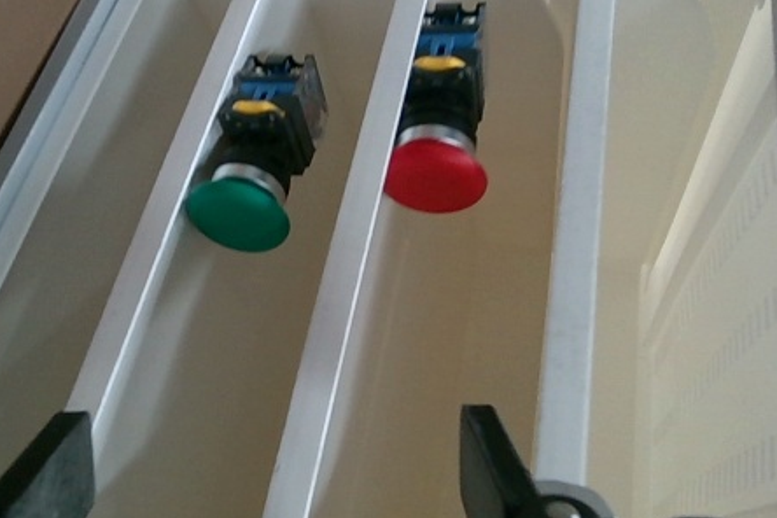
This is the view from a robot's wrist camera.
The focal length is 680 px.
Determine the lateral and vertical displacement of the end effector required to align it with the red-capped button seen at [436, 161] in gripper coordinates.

right 4.6 centimeters, up 6.1 centimeters

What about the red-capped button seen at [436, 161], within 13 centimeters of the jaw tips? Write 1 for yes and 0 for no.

1

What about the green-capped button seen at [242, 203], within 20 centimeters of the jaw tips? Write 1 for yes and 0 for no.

1

